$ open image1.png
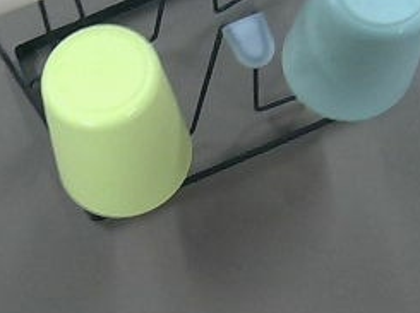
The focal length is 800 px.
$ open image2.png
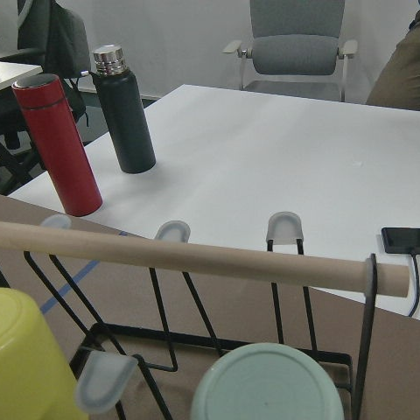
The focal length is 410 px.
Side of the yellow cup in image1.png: left.
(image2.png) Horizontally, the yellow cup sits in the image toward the left.
